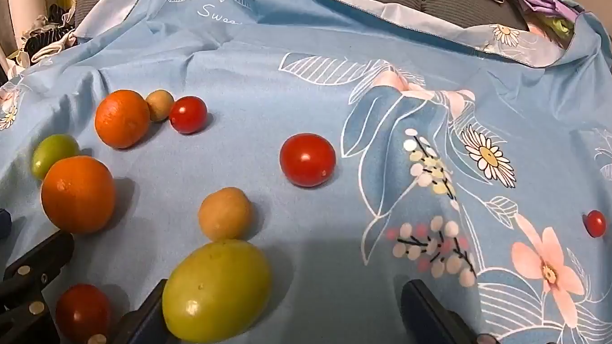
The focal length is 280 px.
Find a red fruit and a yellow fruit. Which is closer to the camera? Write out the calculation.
Red fruit: at (307, 159), depth ≈ 14.5 cm
Yellow fruit: at (227, 210), depth ≈ 11.6 cm
Depths: 11.6 < 14.5
Answer: yellow fruit
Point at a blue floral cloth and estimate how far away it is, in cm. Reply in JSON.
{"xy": [477, 143], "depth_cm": 21.0}
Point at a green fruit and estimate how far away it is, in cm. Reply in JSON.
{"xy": [217, 291], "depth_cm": 8.5}
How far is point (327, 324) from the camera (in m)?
0.110
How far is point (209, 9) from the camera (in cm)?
39.0
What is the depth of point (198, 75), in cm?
21.4
